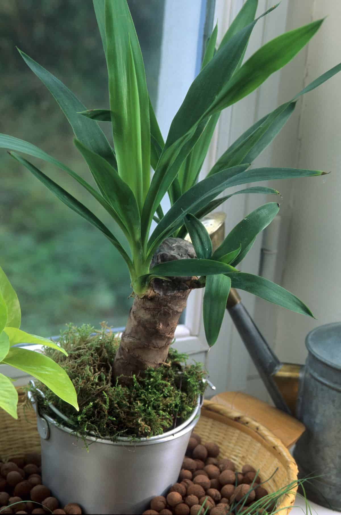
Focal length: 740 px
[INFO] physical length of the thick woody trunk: 0.15 m
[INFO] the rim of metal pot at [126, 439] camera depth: 0.74 m
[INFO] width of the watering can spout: 0.03 m
